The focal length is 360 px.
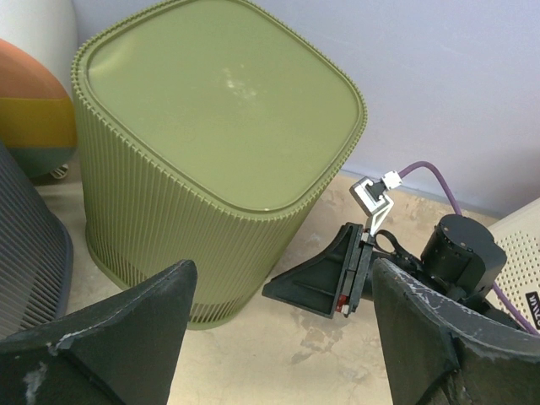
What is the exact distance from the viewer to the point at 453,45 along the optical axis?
0.453 meters

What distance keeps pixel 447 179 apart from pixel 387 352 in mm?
664

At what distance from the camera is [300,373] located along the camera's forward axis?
1.625 ft

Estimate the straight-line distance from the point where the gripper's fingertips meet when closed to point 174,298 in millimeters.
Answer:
46

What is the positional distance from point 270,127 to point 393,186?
178mm

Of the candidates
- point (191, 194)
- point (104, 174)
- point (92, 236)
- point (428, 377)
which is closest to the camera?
point (428, 377)

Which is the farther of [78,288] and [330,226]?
[330,226]

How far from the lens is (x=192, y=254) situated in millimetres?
307

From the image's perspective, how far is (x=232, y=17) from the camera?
332 mm

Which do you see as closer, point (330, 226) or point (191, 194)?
point (191, 194)

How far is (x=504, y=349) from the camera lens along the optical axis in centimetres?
5.8

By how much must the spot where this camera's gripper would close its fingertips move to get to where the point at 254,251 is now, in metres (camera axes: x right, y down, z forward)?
(-0.019, 0.014, 0.147)

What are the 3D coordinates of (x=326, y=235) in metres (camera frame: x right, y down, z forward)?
(0.097, 0.056, 0.609)

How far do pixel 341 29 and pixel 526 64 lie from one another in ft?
0.858

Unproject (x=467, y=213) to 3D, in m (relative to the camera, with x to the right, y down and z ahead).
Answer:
(0.422, 0.024, 0.739)

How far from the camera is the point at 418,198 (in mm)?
712

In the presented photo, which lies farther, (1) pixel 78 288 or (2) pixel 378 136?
(2) pixel 378 136

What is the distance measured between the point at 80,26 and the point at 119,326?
520mm

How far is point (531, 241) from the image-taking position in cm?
54.4

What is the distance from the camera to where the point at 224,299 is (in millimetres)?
398

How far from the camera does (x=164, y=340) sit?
11.4cm

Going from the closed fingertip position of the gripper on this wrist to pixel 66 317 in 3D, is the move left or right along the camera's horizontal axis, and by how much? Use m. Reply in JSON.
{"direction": "left", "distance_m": 0.053}

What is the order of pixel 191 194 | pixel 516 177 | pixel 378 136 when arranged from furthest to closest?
pixel 516 177
pixel 378 136
pixel 191 194

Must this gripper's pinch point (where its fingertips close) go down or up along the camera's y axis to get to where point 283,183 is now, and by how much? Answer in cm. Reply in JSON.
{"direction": "up", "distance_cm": 3.9}

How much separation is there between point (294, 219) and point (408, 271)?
171 mm

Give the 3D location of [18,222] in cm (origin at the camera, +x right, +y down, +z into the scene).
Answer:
(-21.0, 1.7, 32.3)

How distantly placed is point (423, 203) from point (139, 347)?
703 millimetres
